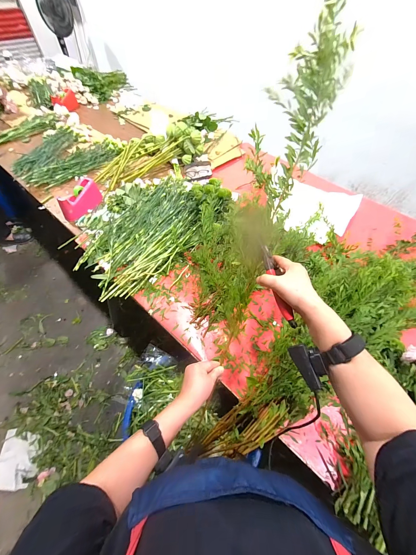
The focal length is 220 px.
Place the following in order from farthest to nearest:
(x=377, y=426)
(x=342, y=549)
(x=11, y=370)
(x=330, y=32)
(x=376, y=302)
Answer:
(x=11, y=370) > (x=376, y=302) > (x=330, y=32) > (x=377, y=426) > (x=342, y=549)

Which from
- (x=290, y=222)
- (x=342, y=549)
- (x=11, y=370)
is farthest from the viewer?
(x=11, y=370)

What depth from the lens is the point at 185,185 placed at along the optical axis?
115.4 cm

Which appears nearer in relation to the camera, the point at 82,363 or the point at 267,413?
the point at 267,413

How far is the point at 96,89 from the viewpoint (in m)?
1.966

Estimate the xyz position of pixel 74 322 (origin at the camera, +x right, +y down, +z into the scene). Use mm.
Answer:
(-1003, 336, 1626)

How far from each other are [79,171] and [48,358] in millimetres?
1233

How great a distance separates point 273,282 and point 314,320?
0.089 meters

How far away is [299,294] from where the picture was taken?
1.183ft

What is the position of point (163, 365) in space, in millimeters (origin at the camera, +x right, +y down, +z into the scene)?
(-184, 365, 896)

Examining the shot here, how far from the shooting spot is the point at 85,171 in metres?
1.316

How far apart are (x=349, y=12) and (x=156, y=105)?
5.148ft

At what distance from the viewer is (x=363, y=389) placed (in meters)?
0.302

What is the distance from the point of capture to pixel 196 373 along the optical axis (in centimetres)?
48.8

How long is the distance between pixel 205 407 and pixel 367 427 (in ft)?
2.181

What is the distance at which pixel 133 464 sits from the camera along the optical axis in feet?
1.115

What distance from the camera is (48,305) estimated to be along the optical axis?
6.224ft

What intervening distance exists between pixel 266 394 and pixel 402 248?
905 millimetres

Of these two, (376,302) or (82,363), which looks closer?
(376,302)

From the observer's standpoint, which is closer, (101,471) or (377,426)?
(377,426)

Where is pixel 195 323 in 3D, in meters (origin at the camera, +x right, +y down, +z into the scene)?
(-0.042, 0.159, 0.755)

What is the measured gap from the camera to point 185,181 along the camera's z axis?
3.829 feet

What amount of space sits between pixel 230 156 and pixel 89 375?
5.493 feet
